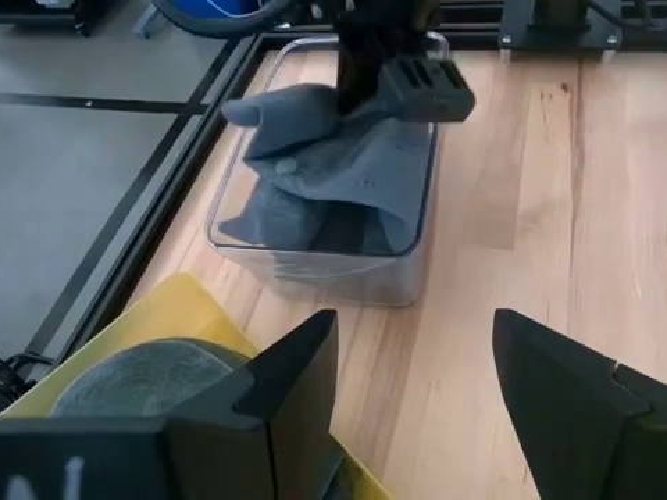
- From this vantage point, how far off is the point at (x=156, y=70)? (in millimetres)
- 2326 mm
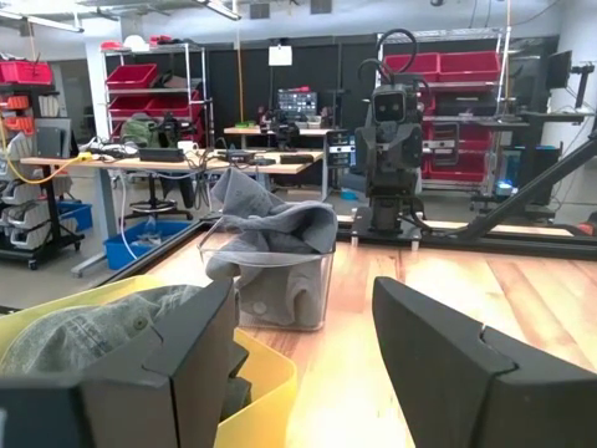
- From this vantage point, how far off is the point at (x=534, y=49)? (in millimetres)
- 4004 mm
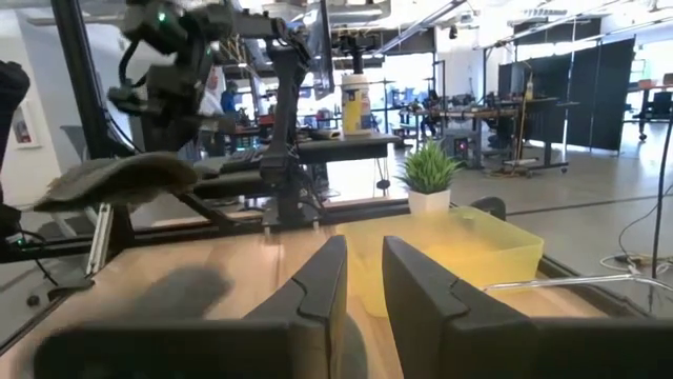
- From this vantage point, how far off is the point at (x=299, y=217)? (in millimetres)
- 761 mm
